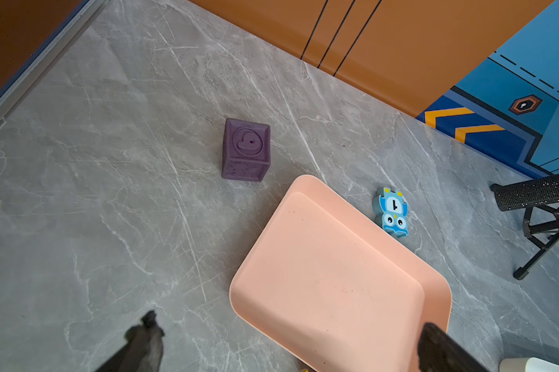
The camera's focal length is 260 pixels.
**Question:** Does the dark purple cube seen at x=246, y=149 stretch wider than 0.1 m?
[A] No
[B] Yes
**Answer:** A

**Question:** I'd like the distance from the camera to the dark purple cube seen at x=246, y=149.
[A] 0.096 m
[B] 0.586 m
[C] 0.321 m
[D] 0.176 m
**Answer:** C

